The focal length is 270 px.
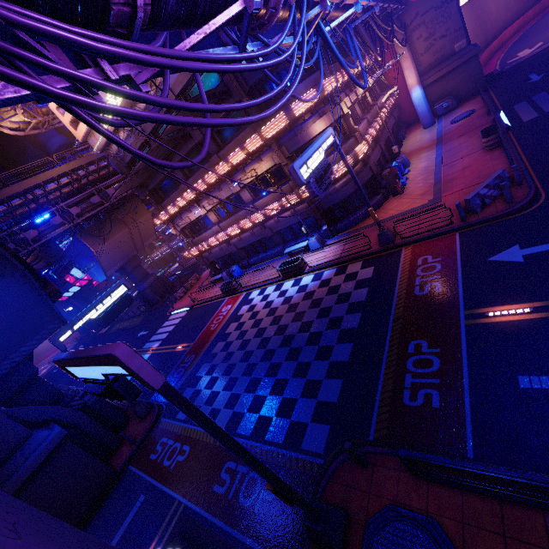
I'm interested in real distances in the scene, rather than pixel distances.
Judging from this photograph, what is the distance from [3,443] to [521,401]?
19.6 m

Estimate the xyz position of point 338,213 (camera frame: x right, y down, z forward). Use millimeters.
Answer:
(4991, -4790, 21438)

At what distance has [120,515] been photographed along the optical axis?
1227 cm

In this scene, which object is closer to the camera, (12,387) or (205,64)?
(205,64)

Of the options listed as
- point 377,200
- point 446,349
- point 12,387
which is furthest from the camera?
point 377,200

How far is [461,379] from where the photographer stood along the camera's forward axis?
8.27m

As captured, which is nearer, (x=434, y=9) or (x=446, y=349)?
(x=446, y=349)

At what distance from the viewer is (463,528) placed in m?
5.78

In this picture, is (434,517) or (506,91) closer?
(434,517)

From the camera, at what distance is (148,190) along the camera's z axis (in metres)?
27.5

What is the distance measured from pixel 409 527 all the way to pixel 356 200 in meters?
18.9

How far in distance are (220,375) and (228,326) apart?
5046mm

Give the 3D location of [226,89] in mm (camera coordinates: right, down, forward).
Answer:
(-3076, -11943, 17734)

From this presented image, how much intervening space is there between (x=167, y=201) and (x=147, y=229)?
16.7 m

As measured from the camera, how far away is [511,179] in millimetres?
13609

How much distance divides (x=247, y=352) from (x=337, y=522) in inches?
403

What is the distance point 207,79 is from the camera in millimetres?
18891

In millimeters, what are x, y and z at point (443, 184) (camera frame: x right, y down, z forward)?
(11032, -5893, 17875)

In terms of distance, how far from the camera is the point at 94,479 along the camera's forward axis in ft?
45.4

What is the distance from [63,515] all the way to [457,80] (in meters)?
45.7

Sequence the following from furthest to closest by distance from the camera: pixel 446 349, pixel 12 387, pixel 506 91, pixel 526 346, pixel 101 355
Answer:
pixel 506 91, pixel 12 387, pixel 446 349, pixel 526 346, pixel 101 355

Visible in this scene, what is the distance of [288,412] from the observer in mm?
11164

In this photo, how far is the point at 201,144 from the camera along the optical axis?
22.1 m
